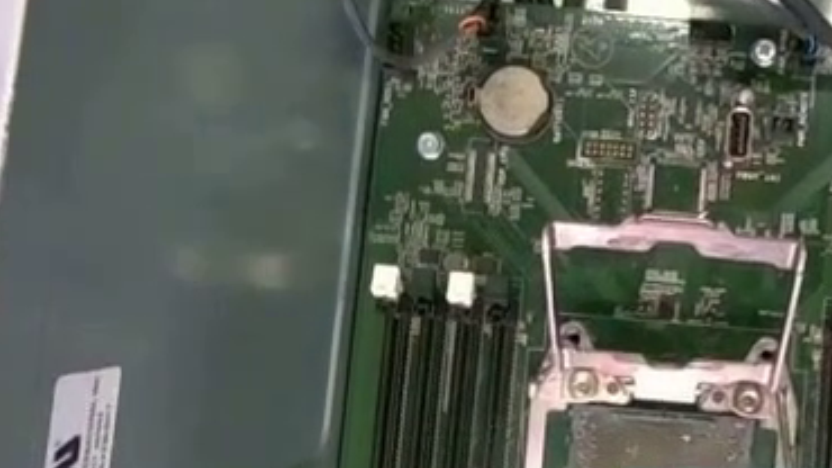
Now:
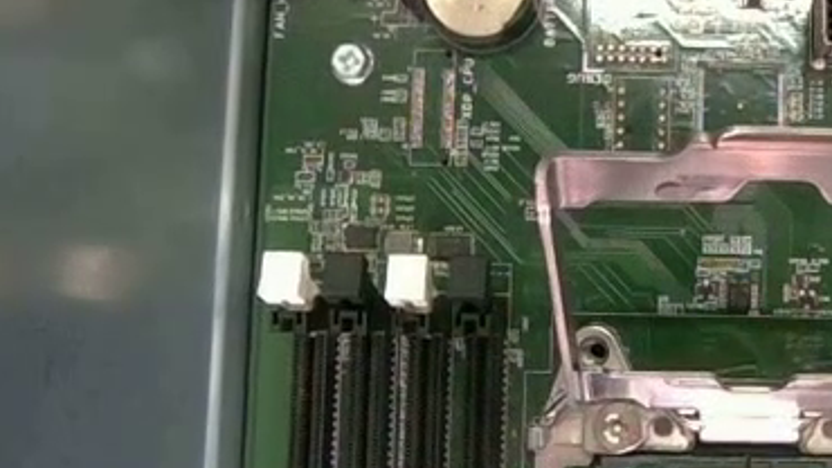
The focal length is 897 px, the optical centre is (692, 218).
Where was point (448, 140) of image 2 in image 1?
[488, 198]
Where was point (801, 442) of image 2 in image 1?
[698, 403]
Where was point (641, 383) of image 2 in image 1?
[600, 359]
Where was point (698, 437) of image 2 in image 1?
[633, 396]
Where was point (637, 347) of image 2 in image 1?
[599, 336]
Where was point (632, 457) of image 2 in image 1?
[591, 406]
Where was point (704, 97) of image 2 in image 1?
[653, 182]
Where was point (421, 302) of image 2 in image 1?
[467, 302]
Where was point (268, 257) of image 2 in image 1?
[378, 268]
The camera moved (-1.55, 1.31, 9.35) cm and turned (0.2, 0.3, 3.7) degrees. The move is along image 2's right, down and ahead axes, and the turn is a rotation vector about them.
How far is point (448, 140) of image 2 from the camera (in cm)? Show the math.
Same point in image 1: (488, 198)
Lens distortion: small
Without the rotation = (488, 198) rotated by (-0.2, -0.3, -3.7) degrees = (482, 214)
Parallax in y = 214 - 140 = 74 px
Pixels from centre = 214 - 218 = -4 px
Depth = (focal length * move down - pixels from centre * move ahead) / parallax = (897 * 1.31 - (-4) * 9.35) / 74 = (1175.07 - (-37.4)) / 74 = 1212.47 / 74 = 16.4 cm
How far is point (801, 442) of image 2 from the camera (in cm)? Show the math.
Same point in image 1: (698, 403)
Lens distortion: small
Without the rotation = (698, 403) rotated by (-0.2, -0.3, -3.7) degrees = (705, 406)
Parallax in x = 705 - 801 = -96 px
Pixels from centre = 705 - 692 = 13 px
Depth = (focal length * move right - pixels from centre * move ahead) / parallax = (897 * (-1.55) - 13 * 9.35) / (-96) = (-1390.35 - 121.55) / (-96) = -1511.9 / (-96) = 15.7 cm
